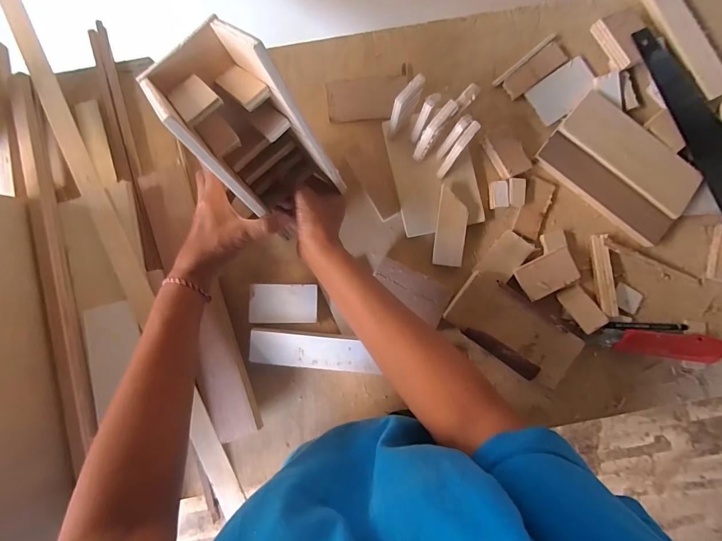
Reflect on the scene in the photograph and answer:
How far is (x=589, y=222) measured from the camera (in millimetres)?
451

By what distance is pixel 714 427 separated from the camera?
1281mm

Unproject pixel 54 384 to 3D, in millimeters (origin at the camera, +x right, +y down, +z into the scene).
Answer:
(-346, 128, 407)

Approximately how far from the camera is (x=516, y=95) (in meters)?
0.46

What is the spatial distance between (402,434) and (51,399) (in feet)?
1.29

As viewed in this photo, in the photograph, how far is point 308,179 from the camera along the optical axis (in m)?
0.43

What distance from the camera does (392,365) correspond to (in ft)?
1.04

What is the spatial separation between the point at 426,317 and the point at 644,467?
1.38 metres

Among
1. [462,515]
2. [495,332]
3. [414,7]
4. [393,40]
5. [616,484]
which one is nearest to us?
[462,515]

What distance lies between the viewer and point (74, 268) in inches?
16.84

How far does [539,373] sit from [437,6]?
90.4 cm

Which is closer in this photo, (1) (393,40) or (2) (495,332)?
(2) (495,332)

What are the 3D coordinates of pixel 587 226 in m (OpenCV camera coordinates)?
(0.283, -0.055, 0.450)

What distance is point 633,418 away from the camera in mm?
1258

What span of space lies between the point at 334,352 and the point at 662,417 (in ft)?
4.75

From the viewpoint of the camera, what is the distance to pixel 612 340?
1.387ft

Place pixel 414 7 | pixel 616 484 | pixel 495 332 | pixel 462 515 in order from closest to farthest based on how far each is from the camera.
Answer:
1. pixel 462 515
2. pixel 495 332
3. pixel 414 7
4. pixel 616 484

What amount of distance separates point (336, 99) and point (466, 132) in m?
0.19

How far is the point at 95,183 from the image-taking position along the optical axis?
0.42 meters

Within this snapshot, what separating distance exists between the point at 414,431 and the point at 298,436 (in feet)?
0.58

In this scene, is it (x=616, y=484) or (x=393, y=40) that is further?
(x=616, y=484)

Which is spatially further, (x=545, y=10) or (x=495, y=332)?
(x=545, y=10)

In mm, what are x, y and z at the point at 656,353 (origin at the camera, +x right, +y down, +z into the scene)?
(350, 98, 427)
